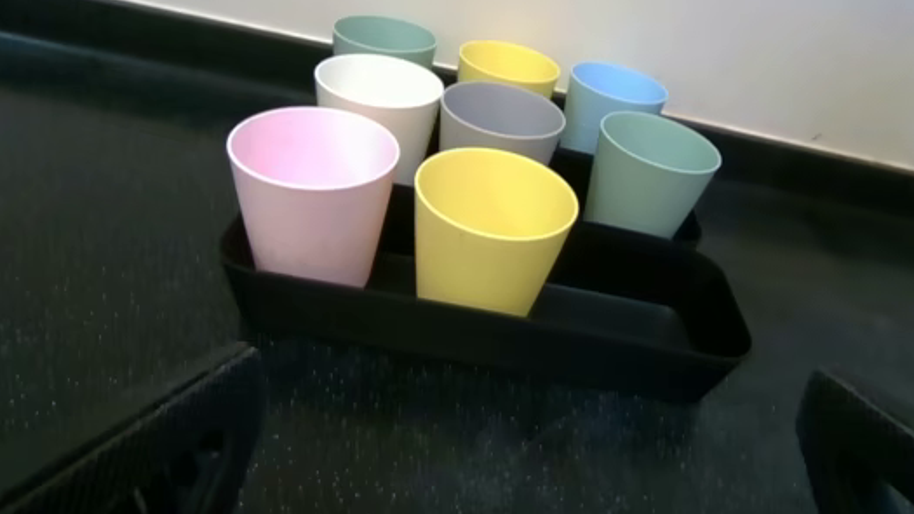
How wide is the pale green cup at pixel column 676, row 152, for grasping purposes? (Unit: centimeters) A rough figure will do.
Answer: About 7 centimeters across.
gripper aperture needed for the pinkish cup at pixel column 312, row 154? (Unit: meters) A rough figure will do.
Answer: The pinkish cup at pixel column 312, row 154: about 0.07 meters.
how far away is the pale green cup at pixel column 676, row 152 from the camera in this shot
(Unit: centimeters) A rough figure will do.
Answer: The depth is 37 centimeters.
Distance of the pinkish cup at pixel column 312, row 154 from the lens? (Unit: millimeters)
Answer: Roughly 281 millimeters.
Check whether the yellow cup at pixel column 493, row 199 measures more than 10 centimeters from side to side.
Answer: No
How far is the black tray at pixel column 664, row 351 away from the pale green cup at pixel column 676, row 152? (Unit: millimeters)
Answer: Best guess: 154 millimeters.
